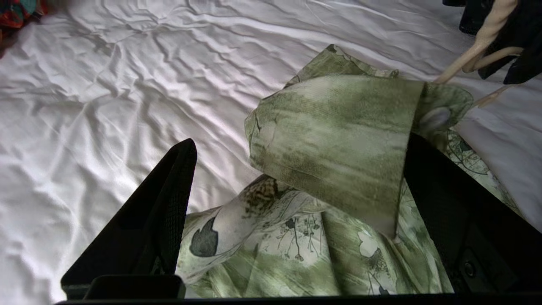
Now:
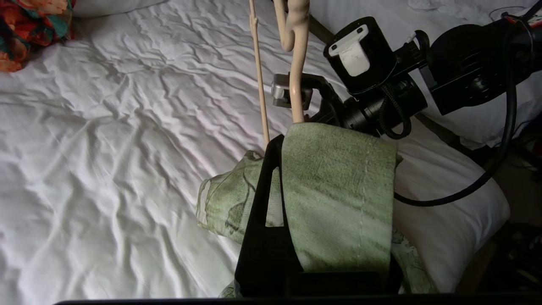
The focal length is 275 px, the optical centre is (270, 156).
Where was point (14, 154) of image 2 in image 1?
[13, 155]
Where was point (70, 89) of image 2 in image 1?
[57, 72]
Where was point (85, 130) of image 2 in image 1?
[84, 115]
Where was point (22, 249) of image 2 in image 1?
[45, 257]
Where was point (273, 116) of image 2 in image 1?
[294, 60]
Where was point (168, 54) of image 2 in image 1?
[158, 12]
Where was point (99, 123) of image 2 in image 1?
[98, 104]
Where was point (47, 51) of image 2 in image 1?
[22, 34]
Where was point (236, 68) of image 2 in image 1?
[240, 13]
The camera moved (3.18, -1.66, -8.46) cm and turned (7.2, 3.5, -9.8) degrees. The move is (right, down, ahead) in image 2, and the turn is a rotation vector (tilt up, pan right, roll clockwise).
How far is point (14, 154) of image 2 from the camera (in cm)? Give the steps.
In image 1: (13, 155)
Lens distortion: small
With the camera's turn undone = (13, 155) rotated by (-7.2, -3.5, 9.8) degrees = (-18, 143)
Shift in x = -18 − 14 = -32 px
Pixels from centre = -18 − 270 = -288 px
Depth = (focal length × move right − pixels from centre × move ahead) / shift = (275 × 3.18 − (-288) × (-8.46)) / (-32) = (874.5 − 2436.48) / (-32) = -1561.98 / (-32) = 48.8 cm
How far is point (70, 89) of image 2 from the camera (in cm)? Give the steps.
In image 1: (57, 72)
Lens distortion: small
With the camera's turn undone = (57, 72) rotated by (-7.2, -3.5, 9.8) degrees = (53, 69)
Shift in y = 69 − 89 = -20 px
Pixels from centre = 69 − 156 = -87 px
Depth = (focal length × move down − pixels from centre × move ahead) / shift = (275 × (-1.66) − (-87) × (-8.46)) / (-20) = (-456.5 − 736.02) / (-20) = -1192.52 / (-20) = 59.6 cm
